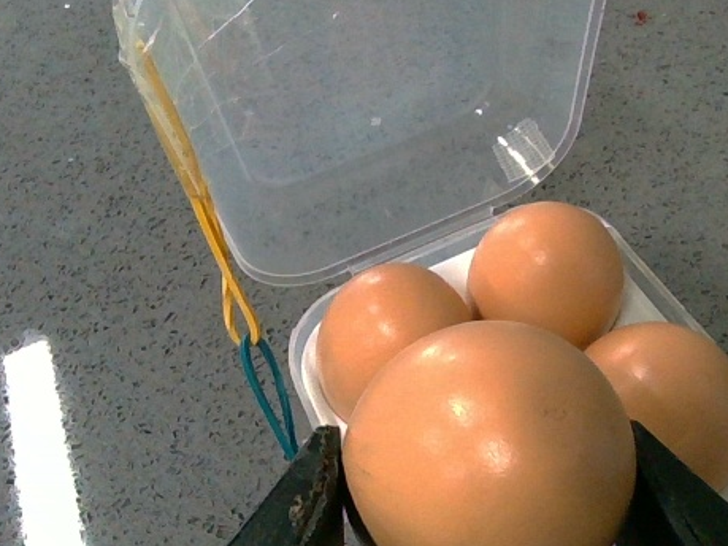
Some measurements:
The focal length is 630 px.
Input: Tell me how far into the scene the surface at column 573, row 503 sits, measured from the camera. Report lengths in centimetres. Reply in plain English.
Output: About 7.4cm from the camera.
Input: Report the point-to-point distance between the surface at column 414, row 269 and the surface at column 119, row 275. Report lengths in centimetres. Reply in plain English.
Output: Around 13.9cm, point to point.
Input: closer one? the surface at column 414, row 269 / the surface at column 614, row 121
Reply in plain English.
Output: The surface at column 414, row 269 is in front.
Input: Between the surface at column 673, row 415 and the surface at column 513, row 373, what's the distance (centimetres)? Reply in plain English.
Output: Somewhere around 6.0cm.
Input: Say which is more distant from the camera: the surface at column 513, row 373 or the surface at column 19, row 340. Reply in plain English.
Output: It's the surface at column 19, row 340.
Input: i need the depth for the surface at column 119, row 275
Report lengths in centimetres. Reply in plain English.
Output: Close to 24.8cm.
Input: Estimate the camera's range to the surface at column 673, row 415. Report lengths in centimetres. Reply in plain English.
Output: That's 12.1cm.
Input: Measure the surface at column 573, row 503 to the surface at column 614, row 121, straight line. Report lengths in centimetres. Reply in plain English.
Output: Around 22.4cm, point to point.
